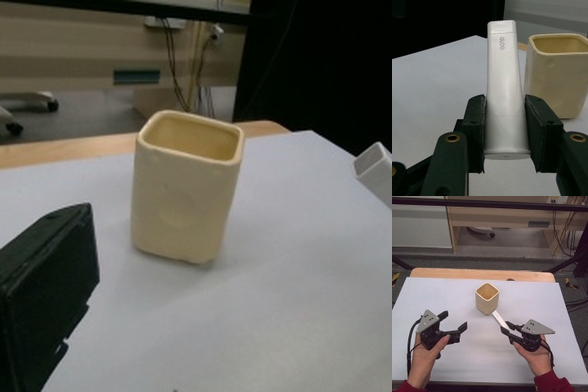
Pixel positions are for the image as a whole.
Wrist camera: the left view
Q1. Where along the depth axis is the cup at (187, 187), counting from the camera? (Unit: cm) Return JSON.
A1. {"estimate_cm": 27.0}

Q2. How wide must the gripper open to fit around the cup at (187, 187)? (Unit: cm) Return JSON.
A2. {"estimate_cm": 7.9}

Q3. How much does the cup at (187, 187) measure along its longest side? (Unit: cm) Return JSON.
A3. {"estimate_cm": 13.1}

